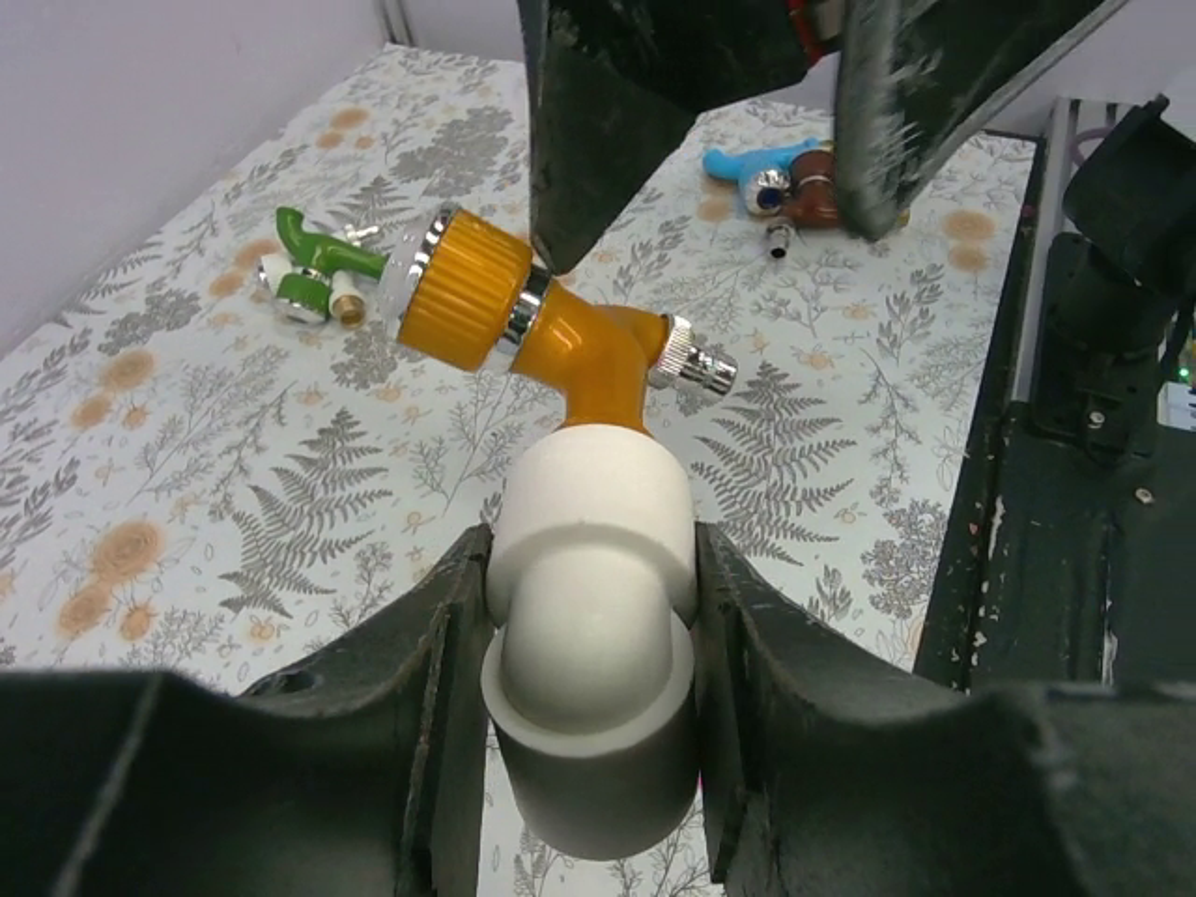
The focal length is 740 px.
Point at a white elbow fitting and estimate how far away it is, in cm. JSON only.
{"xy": [591, 578], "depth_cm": 10.9}
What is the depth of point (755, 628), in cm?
9.1
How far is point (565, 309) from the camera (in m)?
0.187
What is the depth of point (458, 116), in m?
0.738
